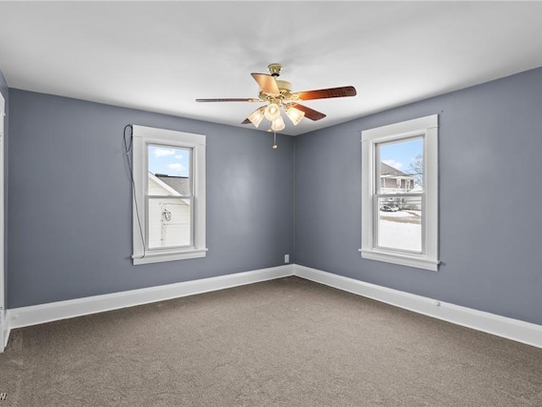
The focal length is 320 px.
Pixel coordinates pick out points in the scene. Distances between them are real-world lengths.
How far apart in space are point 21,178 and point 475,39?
4.42 meters

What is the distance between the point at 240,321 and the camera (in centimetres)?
355

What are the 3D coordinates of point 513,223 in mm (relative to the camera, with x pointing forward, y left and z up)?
(3193, -2340, -193)

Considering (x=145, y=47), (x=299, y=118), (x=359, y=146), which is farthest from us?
(x=359, y=146)

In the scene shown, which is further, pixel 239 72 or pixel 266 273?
pixel 266 273

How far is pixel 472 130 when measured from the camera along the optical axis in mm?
3470

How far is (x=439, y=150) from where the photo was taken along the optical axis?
3743mm

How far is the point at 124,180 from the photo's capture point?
4.00m

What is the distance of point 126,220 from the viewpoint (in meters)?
4.01

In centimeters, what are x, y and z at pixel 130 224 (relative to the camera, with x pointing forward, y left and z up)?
(404, 181, -27)

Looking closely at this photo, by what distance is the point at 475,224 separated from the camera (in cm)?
346

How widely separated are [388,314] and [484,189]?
1.72 m

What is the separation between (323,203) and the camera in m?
5.22

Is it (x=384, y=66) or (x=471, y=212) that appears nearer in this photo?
(x=384, y=66)

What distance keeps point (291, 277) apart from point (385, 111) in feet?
9.90

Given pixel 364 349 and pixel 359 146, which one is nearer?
pixel 364 349

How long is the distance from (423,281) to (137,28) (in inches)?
154

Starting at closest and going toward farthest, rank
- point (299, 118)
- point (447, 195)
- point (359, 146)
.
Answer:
point (299, 118)
point (447, 195)
point (359, 146)

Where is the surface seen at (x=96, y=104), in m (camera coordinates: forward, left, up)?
(3.80, 2.12, 1.20)

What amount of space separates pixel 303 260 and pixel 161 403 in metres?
3.76

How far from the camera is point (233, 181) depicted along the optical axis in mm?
5062

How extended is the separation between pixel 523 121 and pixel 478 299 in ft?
5.96

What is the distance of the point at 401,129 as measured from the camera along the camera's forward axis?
4099 millimetres
